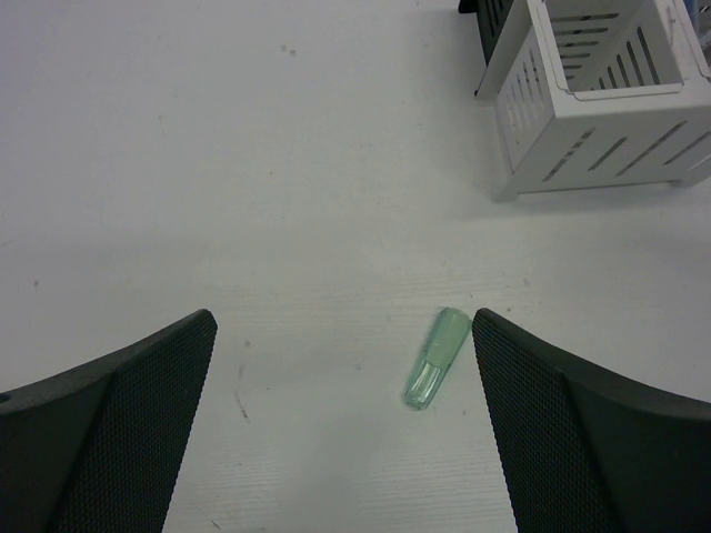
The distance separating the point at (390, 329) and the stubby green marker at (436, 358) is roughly 44 millimetres.
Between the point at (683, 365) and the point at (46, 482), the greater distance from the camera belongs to the point at (683, 365).
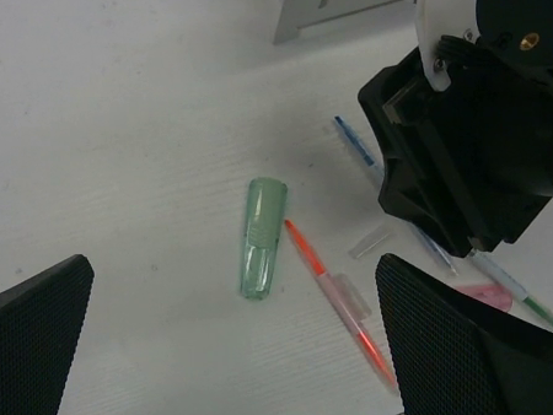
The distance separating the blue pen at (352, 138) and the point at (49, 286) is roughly 275 millimetres.
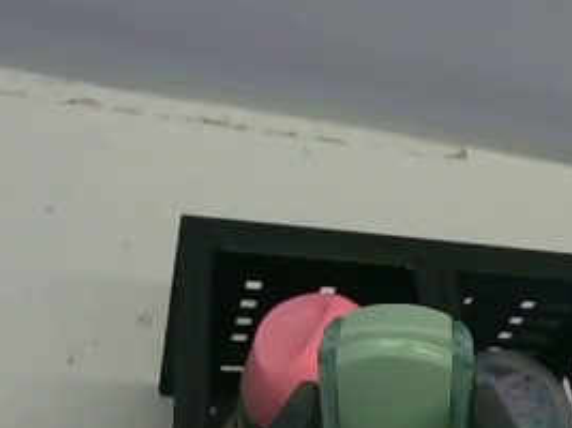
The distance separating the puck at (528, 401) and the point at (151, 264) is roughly 209 millimetres.
